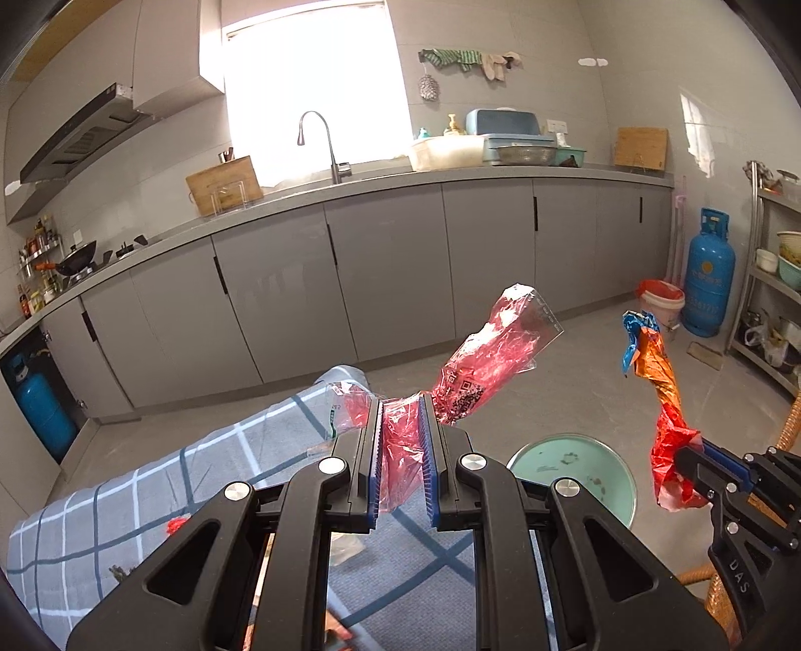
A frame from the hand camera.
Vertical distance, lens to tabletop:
29 cm.
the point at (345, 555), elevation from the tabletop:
0 cm.
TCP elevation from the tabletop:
20 cm.
